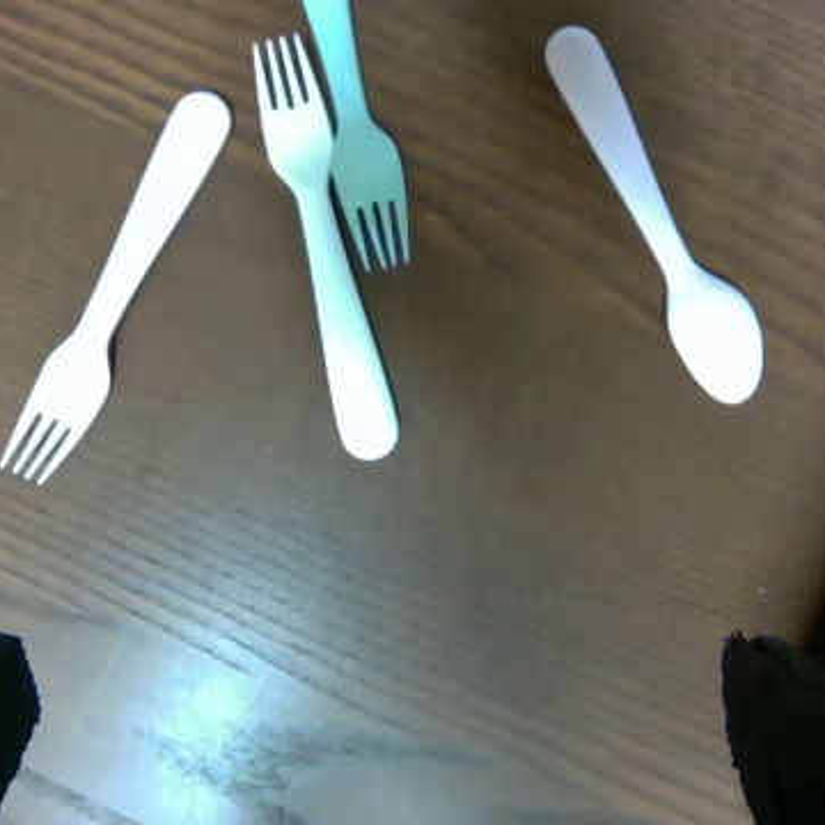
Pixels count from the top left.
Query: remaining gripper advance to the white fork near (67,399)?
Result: approx. 18.6 cm
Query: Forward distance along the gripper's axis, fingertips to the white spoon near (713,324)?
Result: approx. 20.2 cm
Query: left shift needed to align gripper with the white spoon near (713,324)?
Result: no
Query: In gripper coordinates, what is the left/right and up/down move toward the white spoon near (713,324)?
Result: 13.3 cm to the right / 2.3 cm down
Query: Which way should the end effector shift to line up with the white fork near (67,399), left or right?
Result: left
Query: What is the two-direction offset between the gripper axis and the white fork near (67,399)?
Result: 11.5 cm to the left / 4.8 cm down
